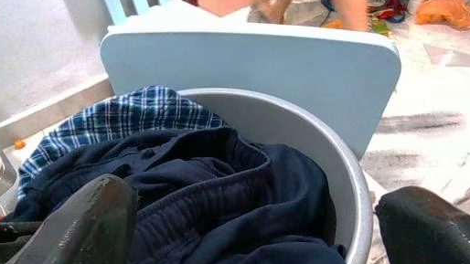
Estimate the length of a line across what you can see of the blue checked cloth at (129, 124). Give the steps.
Physical size: about 20.6 cm
Opposite edges: (21, 165), (191, 102)
Size in the image = sqrt((191 - 21)^2 + (165 - 102)^2) = 181 px
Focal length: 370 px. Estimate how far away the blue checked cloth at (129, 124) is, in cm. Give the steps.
Depth = focal length * physical size / size in the image = 370 * 20.6 / 181 = 42.1 cm
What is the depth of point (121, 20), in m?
1.24
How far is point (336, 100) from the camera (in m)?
0.47
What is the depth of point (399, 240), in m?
0.09
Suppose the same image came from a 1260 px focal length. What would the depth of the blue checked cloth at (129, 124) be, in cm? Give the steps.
Depth = focal length * physical size / size in the image = 1260 * 20.6 / 181 = 143.4 cm
